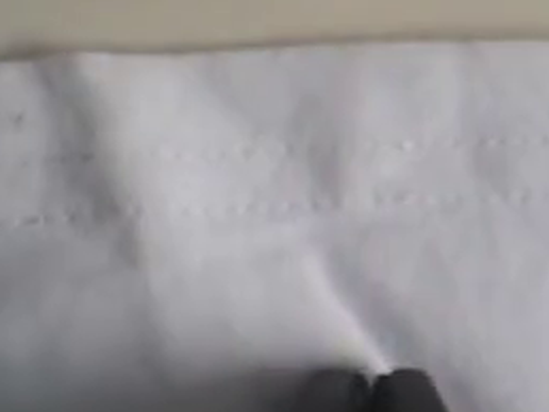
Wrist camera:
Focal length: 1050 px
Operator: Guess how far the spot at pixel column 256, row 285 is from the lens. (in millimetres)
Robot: 117 mm
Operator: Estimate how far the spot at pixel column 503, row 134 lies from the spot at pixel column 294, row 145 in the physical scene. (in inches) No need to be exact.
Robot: 1 in
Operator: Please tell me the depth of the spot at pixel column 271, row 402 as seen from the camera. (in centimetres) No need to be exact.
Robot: 12 cm
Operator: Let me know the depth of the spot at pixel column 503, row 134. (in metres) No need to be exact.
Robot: 0.12 m
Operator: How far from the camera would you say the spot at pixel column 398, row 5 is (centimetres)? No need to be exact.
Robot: 12 cm
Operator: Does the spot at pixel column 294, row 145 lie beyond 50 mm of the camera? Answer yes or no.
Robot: Yes
